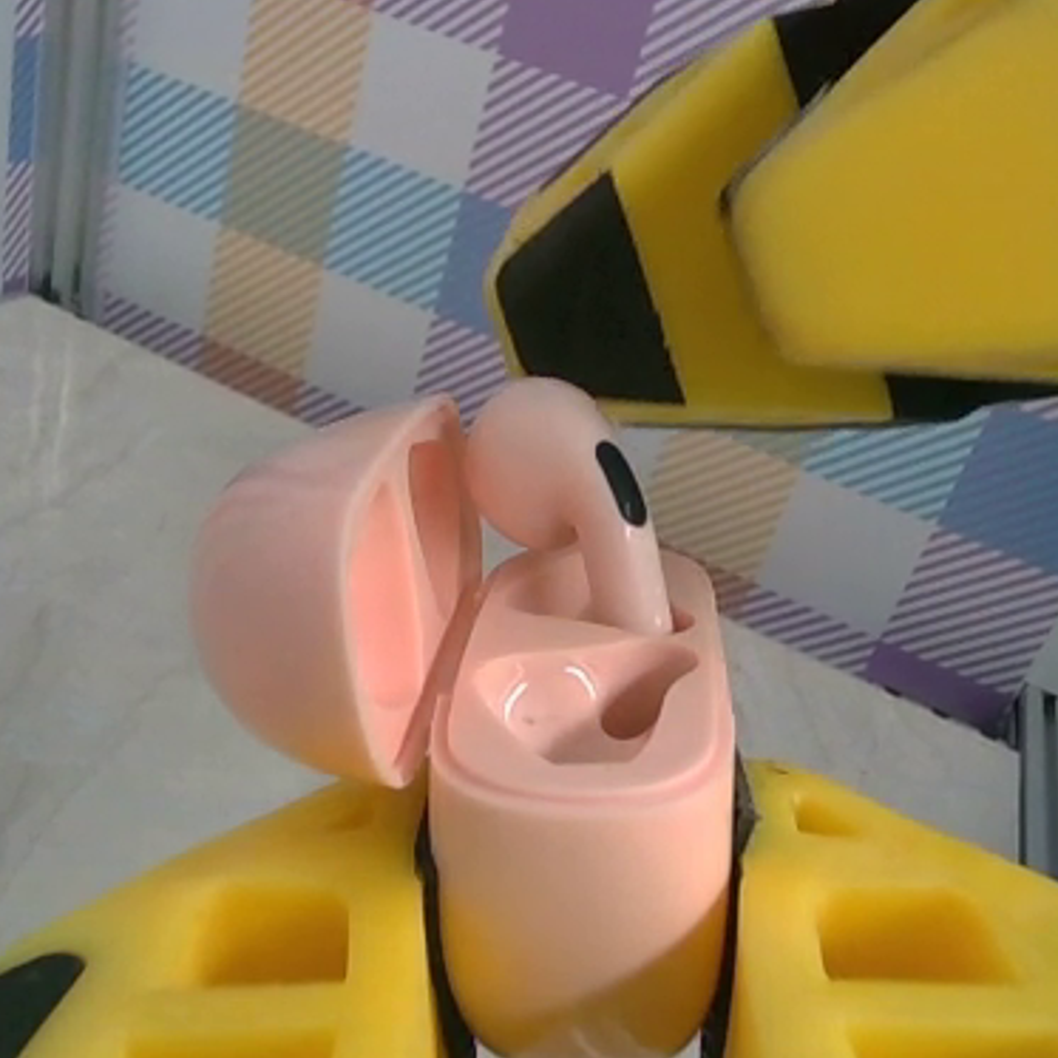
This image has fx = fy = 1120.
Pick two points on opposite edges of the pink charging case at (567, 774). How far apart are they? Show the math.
Actual size: about 4.7 cm
Edges: (316, 438), (719, 977)
Apparent size = sqrt((719 - 316)^2 + (977 - 438)^2) = 673 px
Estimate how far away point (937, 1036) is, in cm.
6.0
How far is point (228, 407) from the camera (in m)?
0.72
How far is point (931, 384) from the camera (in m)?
0.16
